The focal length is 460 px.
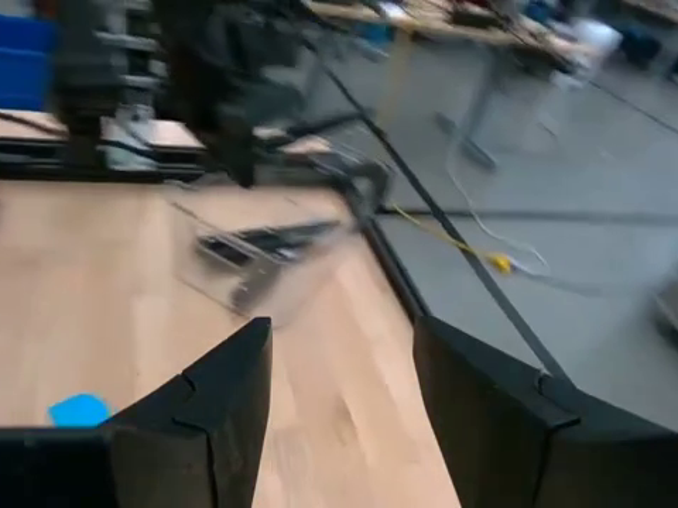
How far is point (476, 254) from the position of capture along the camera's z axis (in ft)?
7.562

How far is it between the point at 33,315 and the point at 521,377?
1.525ft

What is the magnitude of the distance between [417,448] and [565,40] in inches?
123.68

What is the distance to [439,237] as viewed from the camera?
2.346 metres

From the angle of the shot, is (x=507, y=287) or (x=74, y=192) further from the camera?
(x=507, y=287)

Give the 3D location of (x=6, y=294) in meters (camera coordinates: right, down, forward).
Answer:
(-0.327, 0.040, 0.417)

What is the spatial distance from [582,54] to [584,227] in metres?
1.076

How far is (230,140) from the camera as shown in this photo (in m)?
0.371

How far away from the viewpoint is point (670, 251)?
2.863 metres

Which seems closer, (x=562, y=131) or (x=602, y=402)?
(x=602, y=402)

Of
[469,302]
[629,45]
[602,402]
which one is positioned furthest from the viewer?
[629,45]

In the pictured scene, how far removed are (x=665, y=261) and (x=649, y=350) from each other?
0.940 metres

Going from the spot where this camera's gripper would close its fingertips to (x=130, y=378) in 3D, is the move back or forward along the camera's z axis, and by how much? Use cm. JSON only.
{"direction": "forward", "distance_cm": 27.9}

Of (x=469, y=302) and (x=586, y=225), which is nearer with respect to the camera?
(x=469, y=302)

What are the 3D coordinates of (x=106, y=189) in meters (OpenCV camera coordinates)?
(-0.306, -0.085, 0.575)

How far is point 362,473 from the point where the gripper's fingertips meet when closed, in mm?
322

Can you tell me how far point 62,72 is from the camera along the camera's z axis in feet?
1.547

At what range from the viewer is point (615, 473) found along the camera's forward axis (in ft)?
0.163

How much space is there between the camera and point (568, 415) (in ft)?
0.207

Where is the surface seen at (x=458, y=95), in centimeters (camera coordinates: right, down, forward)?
(106.6, -143.5, 423.5)

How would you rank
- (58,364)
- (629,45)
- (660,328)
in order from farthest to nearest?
(629,45)
(660,328)
(58,364)

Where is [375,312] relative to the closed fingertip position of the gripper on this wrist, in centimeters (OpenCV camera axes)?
(4.0, 4.9, 42.6)

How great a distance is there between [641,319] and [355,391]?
2.275m

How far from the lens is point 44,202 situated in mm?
527

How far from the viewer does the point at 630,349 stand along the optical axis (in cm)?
203.8

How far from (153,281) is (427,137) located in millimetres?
3090

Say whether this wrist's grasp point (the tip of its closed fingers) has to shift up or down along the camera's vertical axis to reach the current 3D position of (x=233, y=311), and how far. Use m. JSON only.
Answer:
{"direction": "down", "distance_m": 0.042}
